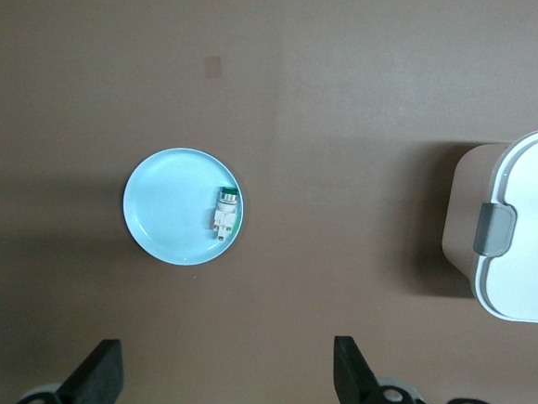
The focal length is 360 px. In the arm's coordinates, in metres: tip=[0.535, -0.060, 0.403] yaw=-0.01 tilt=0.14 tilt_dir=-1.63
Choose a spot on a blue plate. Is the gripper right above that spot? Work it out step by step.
Blue plate: at (172, 189)
Spot straight below the gripper: (247, 188)
Gap right in the image: about -0.118 m
Gap up in the image: about 0.002 m
Image right, in the arm's axes = (cos(yaw), sin(yaw)) = (cos(-0.01), sin(-0.01)) = (1.000, -0.010)
Image up, in the arm's axes = (-sin(yaw), cos(yaw)) = (0.010, 1.000)
Move = gap right * image right + gap up * image up = -0.118 * (1.000, -0.010) + 0.002 * (0.010, 1.000) = (-0.118, 0.003) m
Target = tip + move = (0.535, -0.060) + (-0.118, 0.003) = (0.417, -0.057) m
Length of the move = sqrt((-0.118)^2 + 0.003^2) = 0.118 m
Lined up (within 0.02 m)? 0.118 >= 0.02, so no
